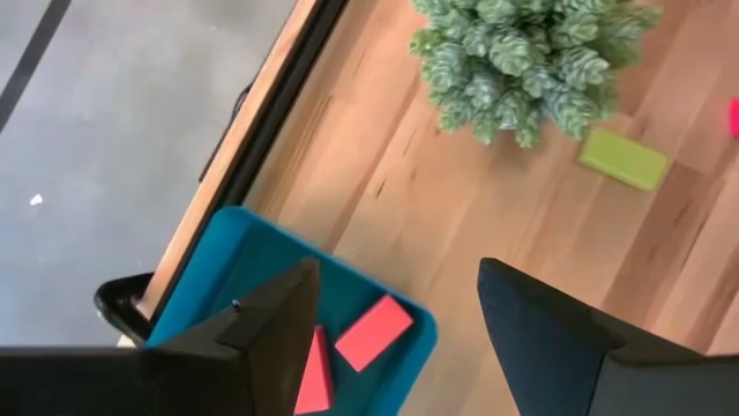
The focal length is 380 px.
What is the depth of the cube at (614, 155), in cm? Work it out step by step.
Real size ≈ 6.6 cm
Endpoints: (586, 143), (662, 176)
Apparent size = √((662 − 586)² + (176 − 143)²) = 83 px
Depth = focal length × real size / apparent size = 380 × 6.6 / 83 = 30.2 cm
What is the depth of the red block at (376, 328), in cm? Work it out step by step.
Real size ≈ 6.1 cm
Endpoints: (345, 359), (400, 306)
Apparent size = √((400 − 345)² + (359 − 306)²) = 76 px
Depth = focal length × real size / apparent size = 380 × 6.1 / 76 = 30.5 cm
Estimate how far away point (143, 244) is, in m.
1.247
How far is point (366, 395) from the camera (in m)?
0.324
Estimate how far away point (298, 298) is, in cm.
8.3
